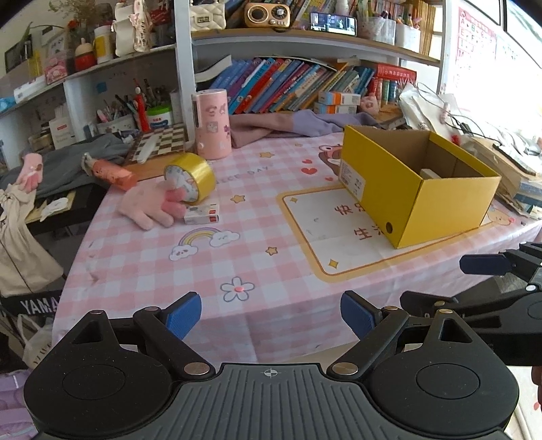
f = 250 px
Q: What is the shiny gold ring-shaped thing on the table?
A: It looks like a roll of tape.
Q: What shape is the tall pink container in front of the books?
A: A cylinder
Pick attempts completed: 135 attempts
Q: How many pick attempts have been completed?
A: 135 attempts
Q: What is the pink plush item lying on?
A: The checked tablecloth
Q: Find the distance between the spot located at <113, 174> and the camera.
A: 442 mm
